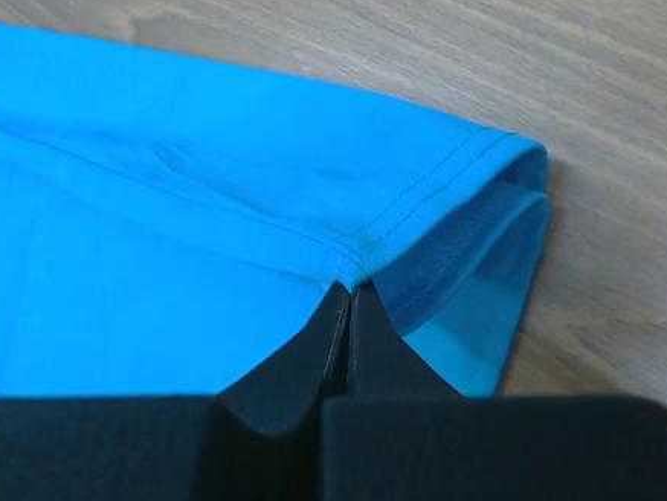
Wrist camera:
the spot at <138, 219> distance from viewpoint:
10.6 inches
the spot at <183, 294> farther than the spot at <443, 19> by:
1.8 inches
farther one between the spot at <501, 0> and the spot at <205, 104>:
the spot at <205, 104>
the spot at <196, 45> camera distance:
10.6 inches
depth to the spot at <547, 278>:
7.7 inches
3D distance between the spot at <138, 219> and the spot at <183, 294>:
1.6 inches
